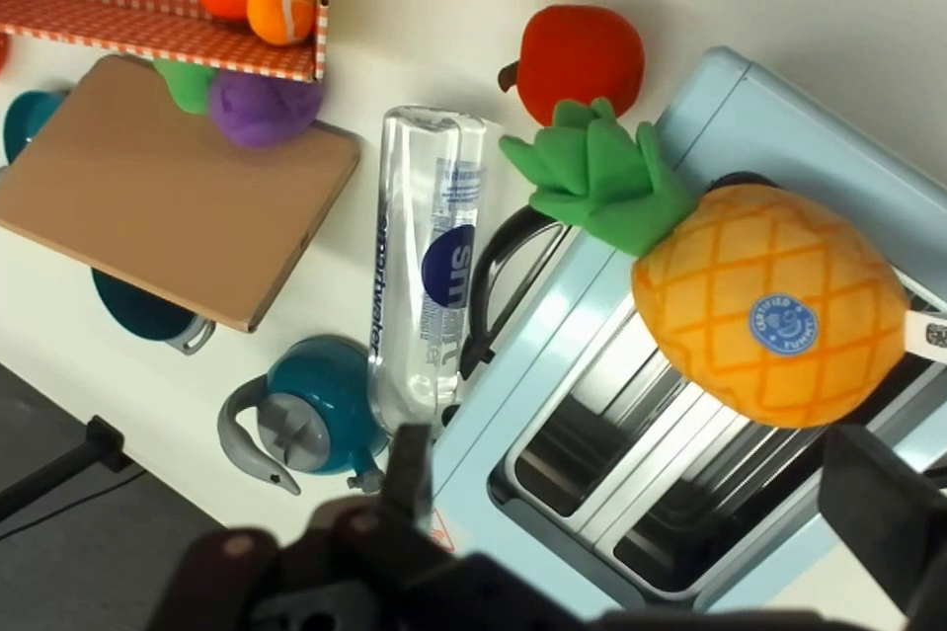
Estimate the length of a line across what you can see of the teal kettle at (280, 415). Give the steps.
True size ≈ 12.0 cm
Endpoints: (218, 417), (370, 413)
Apparent size = sqrt((370 - 218)^2 + (417 - 413)^2) = 152 px
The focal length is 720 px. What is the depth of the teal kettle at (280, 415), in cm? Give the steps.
Depth = focal length * true size / apparent size = 720 * 12.0 / 152 = 56.8 cm
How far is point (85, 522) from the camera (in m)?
1.23
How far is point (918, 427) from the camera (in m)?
0.31
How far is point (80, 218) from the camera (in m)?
0.56
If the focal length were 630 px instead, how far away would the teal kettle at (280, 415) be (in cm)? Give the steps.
Depth = focal length * true size / apparent size = 630 * 12.0 / 152 = 49.7 cm
